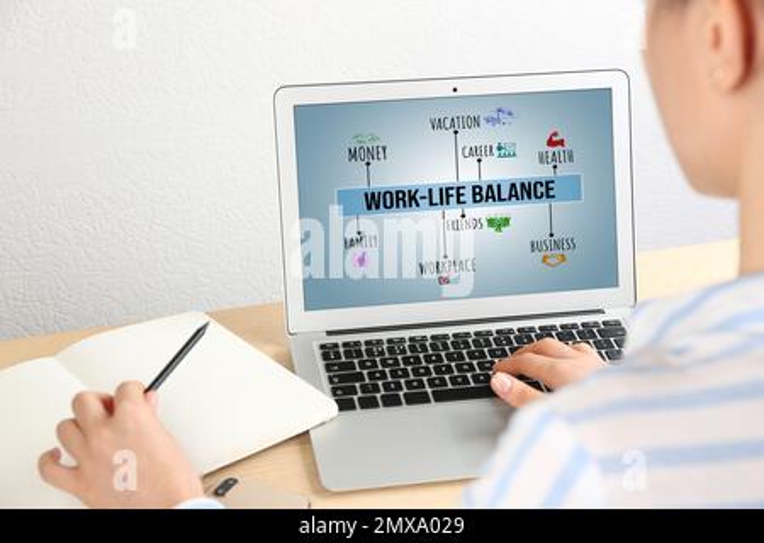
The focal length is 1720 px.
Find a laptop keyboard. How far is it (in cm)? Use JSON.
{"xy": [445, 363], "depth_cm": 147.4}
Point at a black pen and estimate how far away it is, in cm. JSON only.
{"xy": [177, 358], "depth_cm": 137.0}
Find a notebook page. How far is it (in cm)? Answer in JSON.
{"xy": [204, 387], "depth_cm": 141.1}
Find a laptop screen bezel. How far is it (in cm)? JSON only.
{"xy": [454, 304], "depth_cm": 156.9}
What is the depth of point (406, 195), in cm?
155.2
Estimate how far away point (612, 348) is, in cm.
150.5
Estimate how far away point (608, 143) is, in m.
1.573
